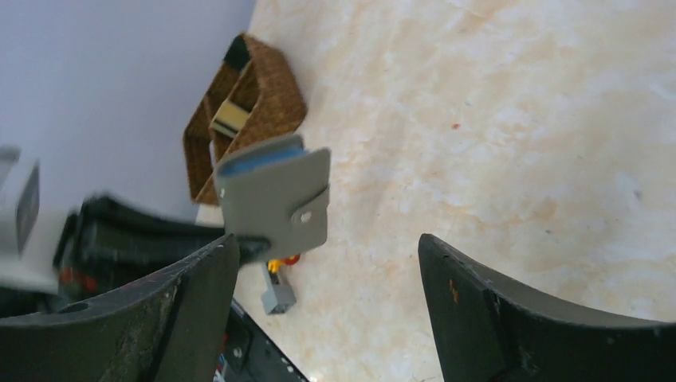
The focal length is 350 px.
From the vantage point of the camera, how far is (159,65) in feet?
2.317

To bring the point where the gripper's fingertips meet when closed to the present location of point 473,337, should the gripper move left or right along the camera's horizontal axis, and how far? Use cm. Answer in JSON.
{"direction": "right", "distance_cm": 4.0}

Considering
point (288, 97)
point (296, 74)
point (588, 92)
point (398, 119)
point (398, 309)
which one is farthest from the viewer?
point (296, 74)

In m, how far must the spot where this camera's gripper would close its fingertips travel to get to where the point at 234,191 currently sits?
0.107

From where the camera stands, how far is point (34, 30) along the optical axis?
1.895ft

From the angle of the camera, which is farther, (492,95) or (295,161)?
(492,95)

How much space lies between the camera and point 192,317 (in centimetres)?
9.7

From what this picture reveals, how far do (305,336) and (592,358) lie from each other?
43.5 cm

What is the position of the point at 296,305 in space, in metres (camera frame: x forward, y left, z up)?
(0.472, 0.058, -0.155)

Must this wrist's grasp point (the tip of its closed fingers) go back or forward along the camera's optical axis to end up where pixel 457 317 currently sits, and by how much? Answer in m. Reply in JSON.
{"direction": "back", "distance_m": 0.046}

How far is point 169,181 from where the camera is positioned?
0.778m

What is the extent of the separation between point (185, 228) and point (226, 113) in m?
0.364

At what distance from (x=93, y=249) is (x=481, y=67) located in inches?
13.78

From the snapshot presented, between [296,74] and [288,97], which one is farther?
[296,74]

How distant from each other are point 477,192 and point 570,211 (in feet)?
0.248

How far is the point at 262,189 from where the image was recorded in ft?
0.790

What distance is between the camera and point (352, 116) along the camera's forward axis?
1.496ft

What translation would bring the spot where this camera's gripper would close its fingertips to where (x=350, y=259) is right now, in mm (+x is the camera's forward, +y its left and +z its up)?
(266, -18, -58)

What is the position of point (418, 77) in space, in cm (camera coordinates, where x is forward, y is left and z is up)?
(38.8, -9.0, 13.1)

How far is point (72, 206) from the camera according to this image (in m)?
0.670

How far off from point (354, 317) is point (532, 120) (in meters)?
0.271

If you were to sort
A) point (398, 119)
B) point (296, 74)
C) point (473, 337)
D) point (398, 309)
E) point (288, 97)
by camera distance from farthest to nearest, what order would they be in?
point (296, 74) > point (288, 97) > point (398, 119) > point (398, 309) > point (473, 337)

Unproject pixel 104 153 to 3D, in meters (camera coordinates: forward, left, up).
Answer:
(0.684, 0.469, 0.079)

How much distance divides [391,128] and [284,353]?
33.7 centimetres

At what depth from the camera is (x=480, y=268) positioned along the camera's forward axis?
104 mm

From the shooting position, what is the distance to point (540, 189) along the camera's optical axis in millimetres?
275

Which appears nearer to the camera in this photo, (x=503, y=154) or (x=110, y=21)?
(x=503, y=154)
